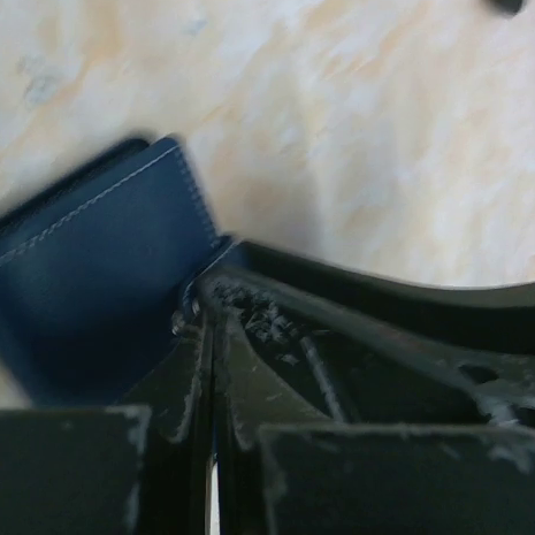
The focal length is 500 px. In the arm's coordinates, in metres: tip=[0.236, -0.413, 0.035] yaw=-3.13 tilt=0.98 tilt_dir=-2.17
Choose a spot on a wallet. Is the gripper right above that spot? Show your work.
Wallet: at (70, 275)
Going straight down, the gripper lands at: (162, 308)
Error right in the image ≈ -0.039 m
Error up in the image ≈ 0.016 m
Image right, in the arm's axes = (cos(yaw), sin(yaw)) = (cos(-3.13), sin(-3.13)) = (-1.000, -0.012)
Image up, in the arm's axes = (-sin(yaw), cos(yaw)) = (0.012, -1.000)
Move = error right × image right + error up × image up = -0.039 × (-1.000, -0.012) + 0.016 × (0.012, -1.000) = (0.039, -0.016) m
New position = tip + move = (0.236, -0.413) + (0.039, -0.016) = (0.275, -0.429) m
Length of the move = √(0.039² + (-0.016)²) = 0.042 m
Lined up (within 0.02 m)? 0.042 ≥ 0.02, so no
